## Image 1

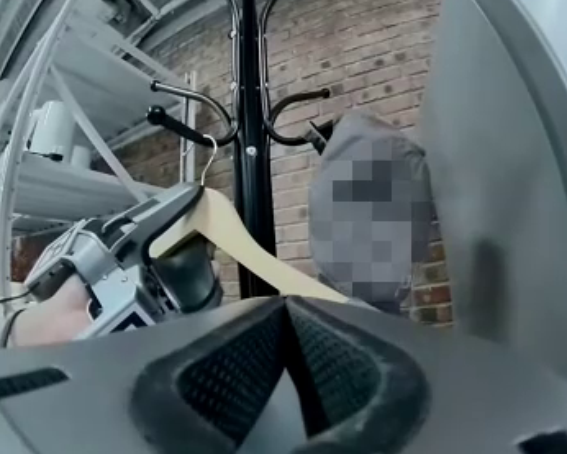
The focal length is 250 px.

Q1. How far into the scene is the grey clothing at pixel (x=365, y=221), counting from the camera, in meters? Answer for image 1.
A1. Approximately 0.213 metres.

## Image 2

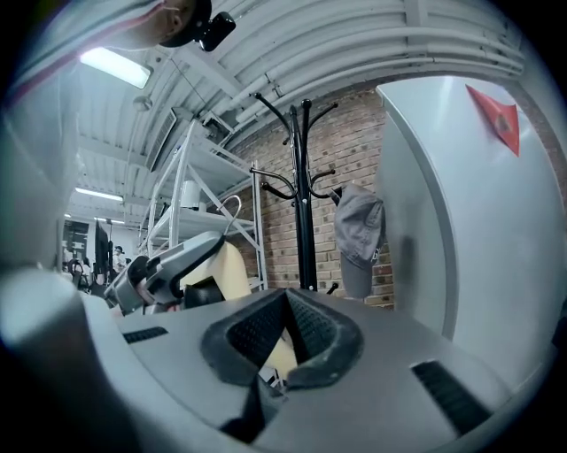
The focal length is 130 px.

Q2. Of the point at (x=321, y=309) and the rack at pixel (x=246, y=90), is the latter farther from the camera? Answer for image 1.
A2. yep

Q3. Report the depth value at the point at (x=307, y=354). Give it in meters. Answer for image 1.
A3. It's roughly 0.101 metres from the lens.

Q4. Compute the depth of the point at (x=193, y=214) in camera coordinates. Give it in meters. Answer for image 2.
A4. Somewhere near 0.614 metres.

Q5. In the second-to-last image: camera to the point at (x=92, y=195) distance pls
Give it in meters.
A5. 0.759 metres or so.

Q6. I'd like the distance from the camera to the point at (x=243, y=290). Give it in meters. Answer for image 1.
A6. Maybe 0.327 metres.

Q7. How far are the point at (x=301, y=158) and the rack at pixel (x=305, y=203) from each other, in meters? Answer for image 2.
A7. roughly 0.125 metres

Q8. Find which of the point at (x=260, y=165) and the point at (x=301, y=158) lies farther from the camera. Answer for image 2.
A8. Farther: the point at (x=260, y=165)

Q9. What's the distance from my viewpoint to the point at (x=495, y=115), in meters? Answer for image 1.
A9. Around 0.192 metres.

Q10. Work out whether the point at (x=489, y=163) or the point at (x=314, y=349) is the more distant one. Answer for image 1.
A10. The point at (x=489, y=163) is the farther one.

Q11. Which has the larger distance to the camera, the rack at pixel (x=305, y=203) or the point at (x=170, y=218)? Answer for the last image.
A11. It would be the point at (x=170, y=218).

